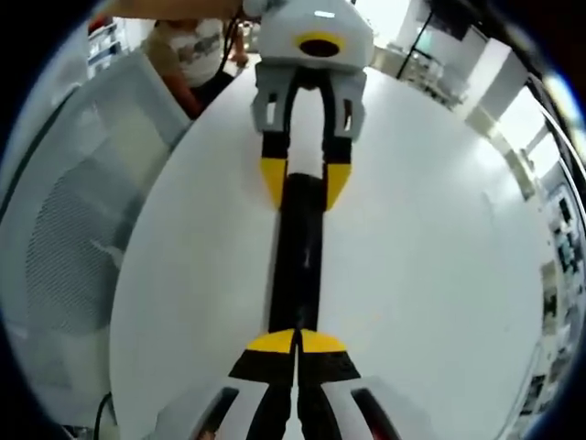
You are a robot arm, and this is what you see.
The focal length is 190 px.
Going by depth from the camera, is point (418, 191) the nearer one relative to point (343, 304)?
nope

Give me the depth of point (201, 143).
0.205 m

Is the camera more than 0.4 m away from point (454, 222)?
nope

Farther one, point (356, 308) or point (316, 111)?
point (316, 111)

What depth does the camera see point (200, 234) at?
0.164 m

